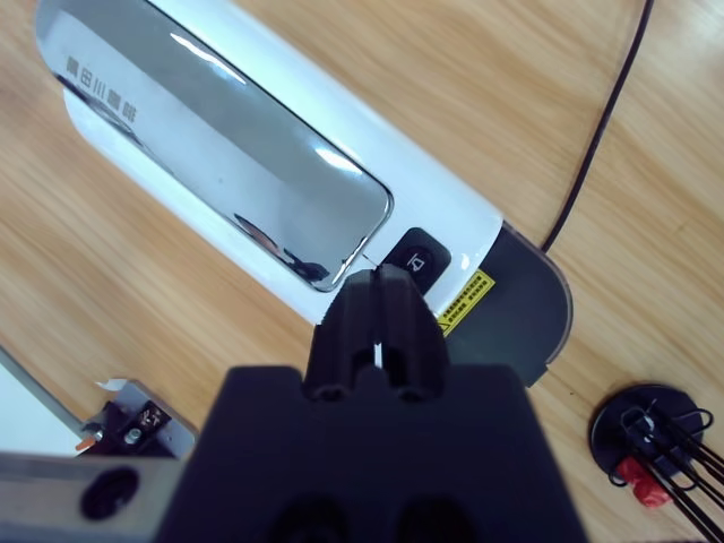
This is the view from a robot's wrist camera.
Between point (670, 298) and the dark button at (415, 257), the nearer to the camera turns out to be the dark button at (415, 257).
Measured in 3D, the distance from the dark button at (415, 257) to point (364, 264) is 2.0 cm.
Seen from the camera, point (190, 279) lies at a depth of 38.3 cm.
